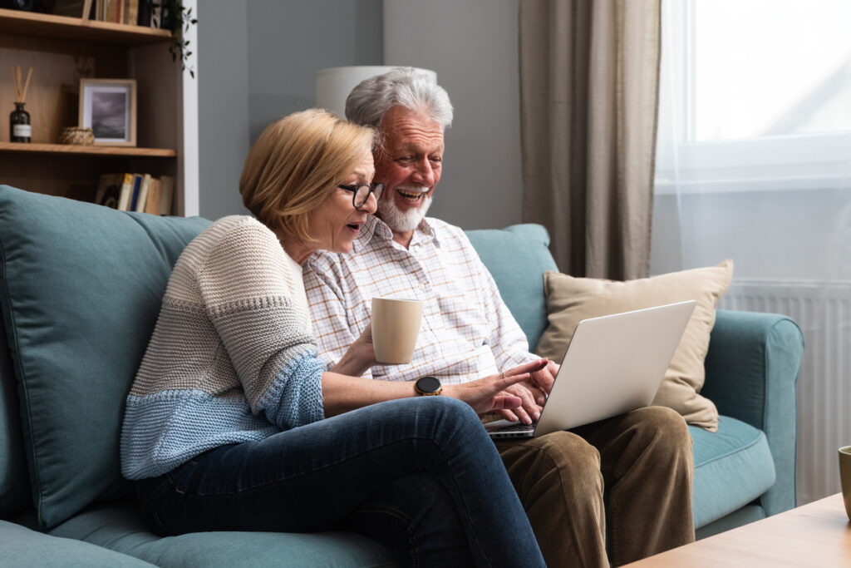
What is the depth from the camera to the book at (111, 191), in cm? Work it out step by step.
Opposite edges: (116, 173), (109, 207)
Actual span parallel to the image plane ≈ 12.5 cm
Span in pixels = √((116 − 109)² + (207 − 173)²) = 35 px
Focal length ≈ 880 px
Depth = focal length × actual span / span in pixels = 880 × 12.5 / 35 = 314.3 cm
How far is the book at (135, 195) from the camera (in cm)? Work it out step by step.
Opposite edges: (139, 175), (131, 211)
Actual span parallel to the image plane ≈ 13.0 cm
Span in pixels = √((139 − 131)² + (211 − 175)²) = 37 px
Depth = focal length × actual span / span in pixels = 880 × 13.0 / 37 = 309.2 cm
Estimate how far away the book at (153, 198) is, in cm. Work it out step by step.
Opposite edges: (156, 177), (151, 214)
Actual span parallel to the image plane ≈ 13.2 cm
Span in pixels = √((156 − 151)² + (214 − 177)²) = 37 px
Depth = focal length × actual span / span in pixels = 880 × 13.2 / 37 = 313.9 cm
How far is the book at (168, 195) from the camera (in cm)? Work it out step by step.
Opposite edges: (168, 176), (167, 215)
Actual span parallel to the image plane ≈ 14.3 cm
Span in pixels = √((168 − 167)² + (215 − 176)²) = 39 px
Depth = focal length × actual span / span in pixels = 880 × 14.3 / 39 = 322.7 cm
